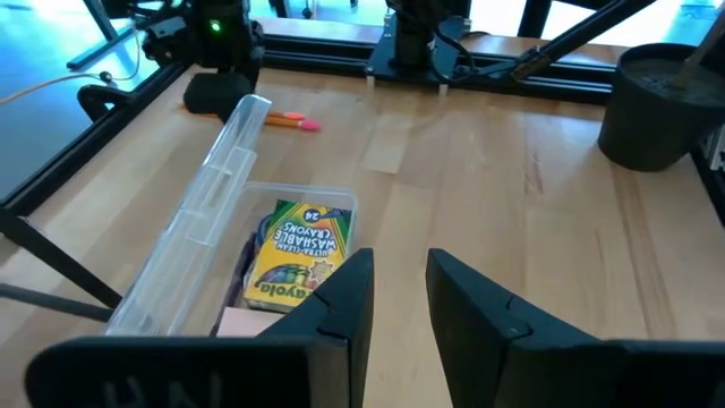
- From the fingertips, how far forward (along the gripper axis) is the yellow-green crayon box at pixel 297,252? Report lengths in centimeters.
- About 17.9 centimeters.
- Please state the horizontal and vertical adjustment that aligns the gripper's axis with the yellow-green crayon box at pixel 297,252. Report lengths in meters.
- Left by 0.068 meters / down by 0.085 meters.
